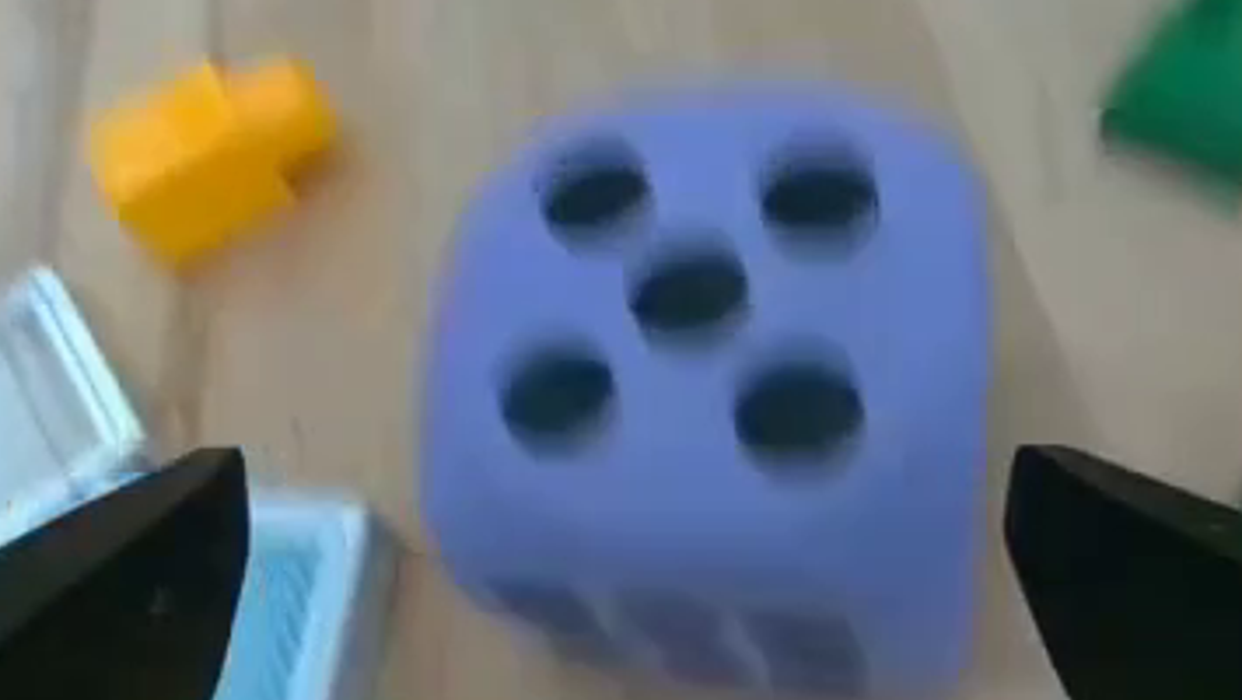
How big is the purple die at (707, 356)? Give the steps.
True size ≈ 9.2 cm
Endpoints: (691, 681), (721, 84)
Apparent size = sqrt((721 - 691)^2 + (681 - 84)^2) = 598 px
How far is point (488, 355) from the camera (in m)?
0.16
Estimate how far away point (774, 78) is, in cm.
27.0
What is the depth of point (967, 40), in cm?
26.0
